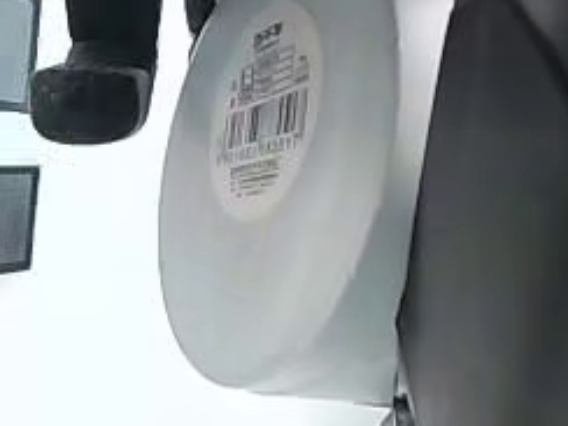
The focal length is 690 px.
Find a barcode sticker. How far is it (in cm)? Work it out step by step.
Location: (264, 122)
Endpoints: (245, 220), (288, 3)
Apparent span = √((288 − 245)² + (220 − 3)²) = 221 px
Physical span ≈ 3.0 cm
Distance = focal length × physical span / apparent span = 690 × 3.0 / 221 = 9.4 cm
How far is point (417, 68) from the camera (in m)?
0.072
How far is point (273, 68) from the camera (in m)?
0.092
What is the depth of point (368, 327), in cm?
7.3
